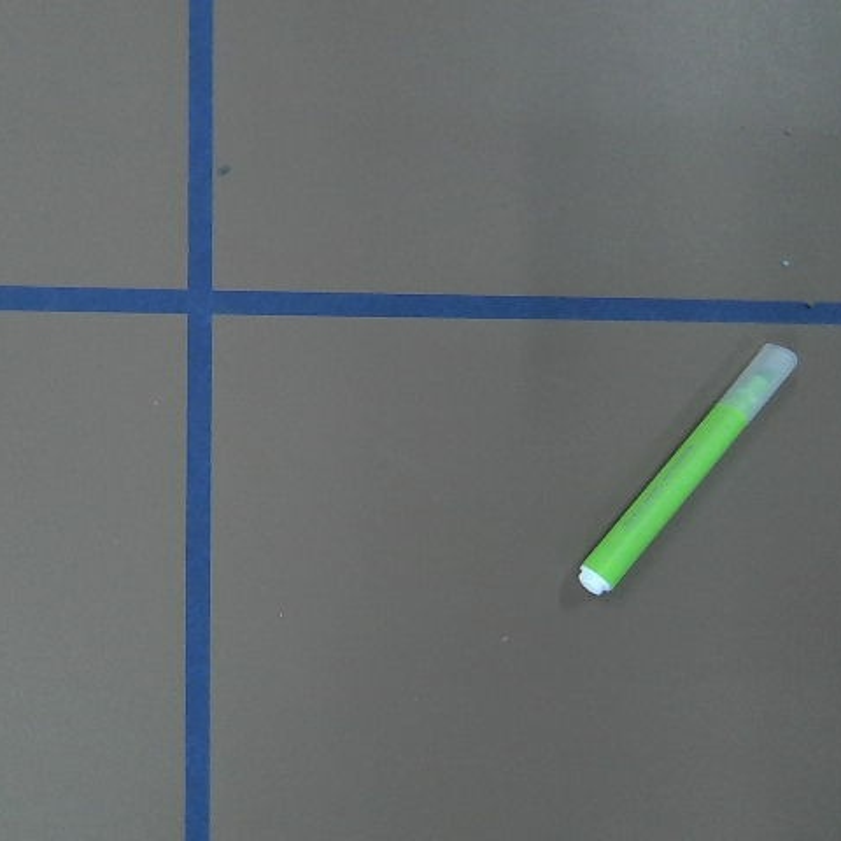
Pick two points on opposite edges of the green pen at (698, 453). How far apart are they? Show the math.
True span ≈ 13.4 cm
Opposite edges: (587, 587), (786, 349)
Span in the image = √((786 - 587)² + (587 - 349)²) = 310 px
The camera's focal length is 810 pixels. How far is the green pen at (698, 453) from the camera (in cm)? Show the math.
Depth = focal length × true span / span in the image = 810 × 13.4 / 310 = 35.0 cm
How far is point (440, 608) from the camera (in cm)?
34.6
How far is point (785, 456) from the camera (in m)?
0.360
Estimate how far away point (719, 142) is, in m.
0.358
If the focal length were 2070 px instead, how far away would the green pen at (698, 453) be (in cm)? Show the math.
Depth = focal length × true span / span in the image = 2070 × 13.4 / 310 = 89.5 cm
